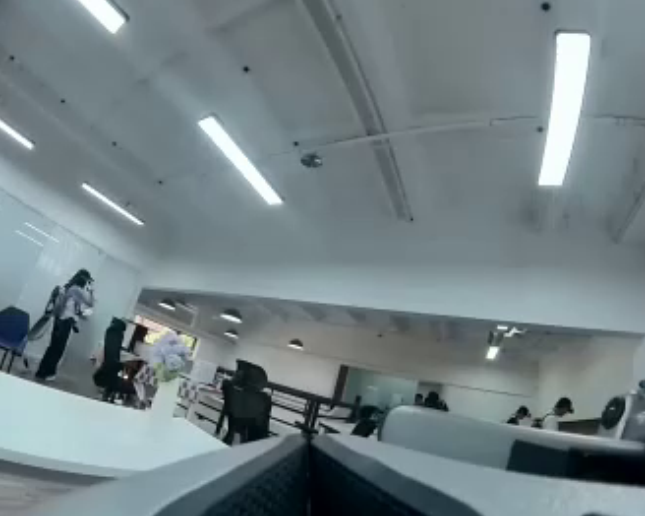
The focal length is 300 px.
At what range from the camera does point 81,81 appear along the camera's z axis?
309.3cm

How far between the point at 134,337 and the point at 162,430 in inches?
167.46

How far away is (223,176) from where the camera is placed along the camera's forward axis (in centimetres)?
451.4

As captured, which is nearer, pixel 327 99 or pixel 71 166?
pixel 327 99

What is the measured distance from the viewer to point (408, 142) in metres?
2.992

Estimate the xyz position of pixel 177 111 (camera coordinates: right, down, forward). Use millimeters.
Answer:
(-1823, -1928, 3444)

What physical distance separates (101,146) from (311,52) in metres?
4.063

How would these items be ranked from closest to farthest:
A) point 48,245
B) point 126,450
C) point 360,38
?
point 126,450 → point 360,38 → point 48,245

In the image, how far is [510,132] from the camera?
252.2cm

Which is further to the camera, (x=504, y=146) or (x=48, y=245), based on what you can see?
(x=48, y=245)

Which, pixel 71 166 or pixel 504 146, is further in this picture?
pixel 71 166

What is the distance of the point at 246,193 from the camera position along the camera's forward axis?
4791 millimetres

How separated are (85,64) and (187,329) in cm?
578.7

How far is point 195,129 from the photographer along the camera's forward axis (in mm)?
3704

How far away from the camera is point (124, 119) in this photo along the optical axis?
369.4 cm

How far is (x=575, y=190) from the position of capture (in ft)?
8.828

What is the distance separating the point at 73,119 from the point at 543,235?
690.7 cm

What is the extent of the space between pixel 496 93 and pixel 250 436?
349.8 cm

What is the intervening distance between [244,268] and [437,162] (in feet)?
10.969

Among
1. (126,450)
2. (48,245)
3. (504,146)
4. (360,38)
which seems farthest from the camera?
(48,245)

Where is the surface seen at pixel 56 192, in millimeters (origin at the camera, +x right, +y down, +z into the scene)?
(-4807, -1346, 4278)

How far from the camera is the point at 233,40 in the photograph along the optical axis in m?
2.500

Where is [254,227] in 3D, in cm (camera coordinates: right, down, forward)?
(-120.7, -55.9, 523.8)
